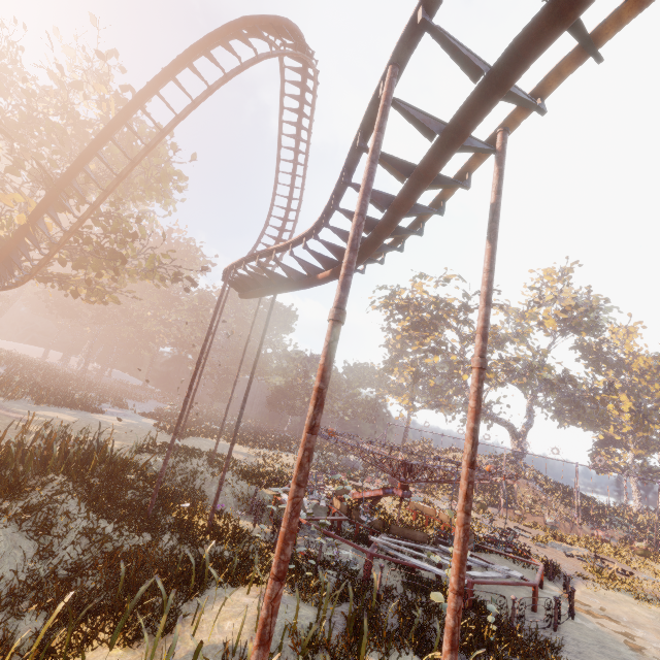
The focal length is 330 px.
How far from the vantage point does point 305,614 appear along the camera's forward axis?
8.08 metres

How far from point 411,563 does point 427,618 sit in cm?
196

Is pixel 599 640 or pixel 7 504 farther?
pixel 599 640

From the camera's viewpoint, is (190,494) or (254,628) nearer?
(254,628)

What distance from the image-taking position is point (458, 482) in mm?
15109

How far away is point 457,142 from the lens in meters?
4.75

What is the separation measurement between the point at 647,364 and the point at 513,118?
224 ft

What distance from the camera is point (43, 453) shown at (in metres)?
10.4

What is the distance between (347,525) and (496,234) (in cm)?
1562

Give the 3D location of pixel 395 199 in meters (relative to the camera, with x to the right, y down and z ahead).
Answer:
(1.21, -2.42, 6.12)

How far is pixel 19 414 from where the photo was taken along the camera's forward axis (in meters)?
19.7

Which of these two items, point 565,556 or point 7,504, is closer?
point 7,504

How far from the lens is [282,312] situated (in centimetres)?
7300

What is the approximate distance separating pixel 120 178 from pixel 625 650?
24.7 metres

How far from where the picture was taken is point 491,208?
504 centimetres

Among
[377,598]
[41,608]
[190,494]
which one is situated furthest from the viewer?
[190,494]

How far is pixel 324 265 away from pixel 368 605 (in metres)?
9.55

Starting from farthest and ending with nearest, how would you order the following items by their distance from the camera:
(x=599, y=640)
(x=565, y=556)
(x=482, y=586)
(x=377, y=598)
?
(x=565, y=556) → (x=482, y=586) → (x=599, y=640) → (x=377, y=598)

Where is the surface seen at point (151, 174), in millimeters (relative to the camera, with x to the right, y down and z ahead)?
(-10903, -9458, 20109)

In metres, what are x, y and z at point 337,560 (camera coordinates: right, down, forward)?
(0.28, 8.29, 11.88)

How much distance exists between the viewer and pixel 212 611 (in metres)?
7.54

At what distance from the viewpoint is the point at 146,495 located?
11930 millimetres

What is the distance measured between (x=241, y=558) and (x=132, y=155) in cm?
2142
